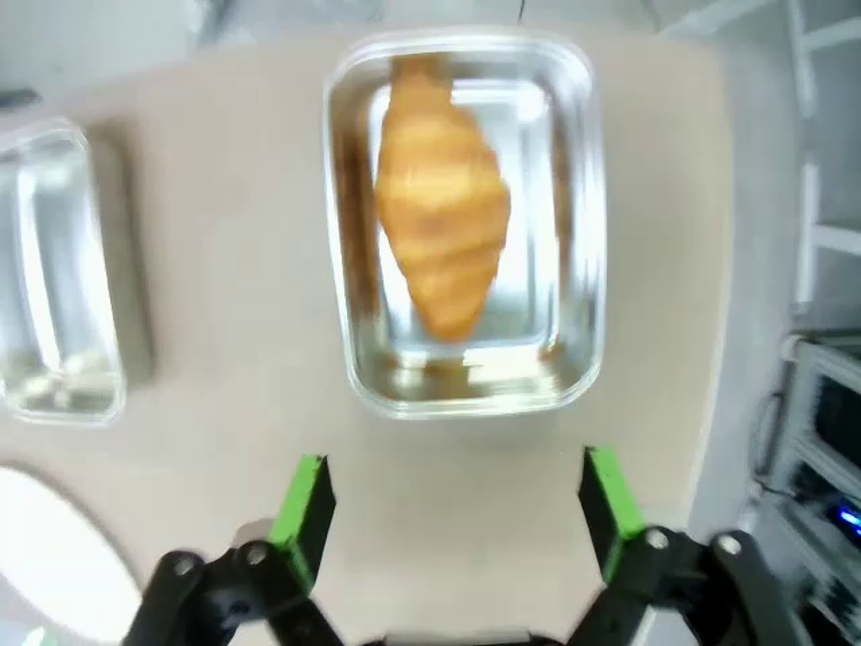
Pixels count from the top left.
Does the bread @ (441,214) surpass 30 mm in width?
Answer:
yes
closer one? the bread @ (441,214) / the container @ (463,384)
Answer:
the bread
